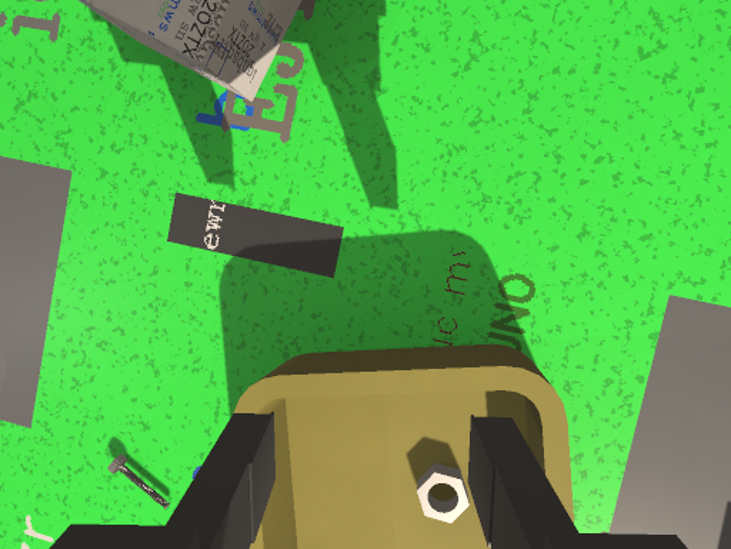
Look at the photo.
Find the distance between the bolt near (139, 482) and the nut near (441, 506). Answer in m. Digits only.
0.119
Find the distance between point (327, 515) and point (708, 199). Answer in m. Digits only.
0.175
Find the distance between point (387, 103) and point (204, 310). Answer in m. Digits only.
0.105
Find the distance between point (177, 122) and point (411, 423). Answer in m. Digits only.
0.145
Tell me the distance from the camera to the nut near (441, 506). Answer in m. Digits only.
0.183
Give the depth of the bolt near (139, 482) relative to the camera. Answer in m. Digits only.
0.204
